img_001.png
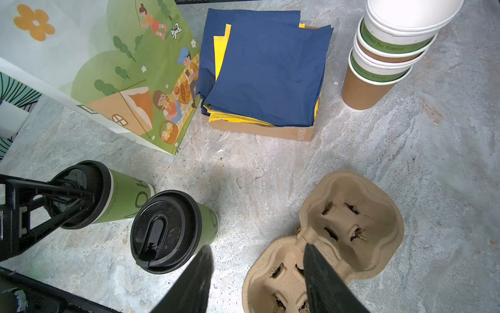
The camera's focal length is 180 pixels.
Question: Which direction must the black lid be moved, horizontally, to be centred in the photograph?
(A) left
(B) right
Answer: B

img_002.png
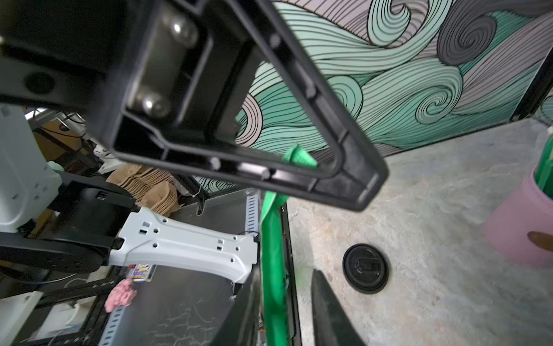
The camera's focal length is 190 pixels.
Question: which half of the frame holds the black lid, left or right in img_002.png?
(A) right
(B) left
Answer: A

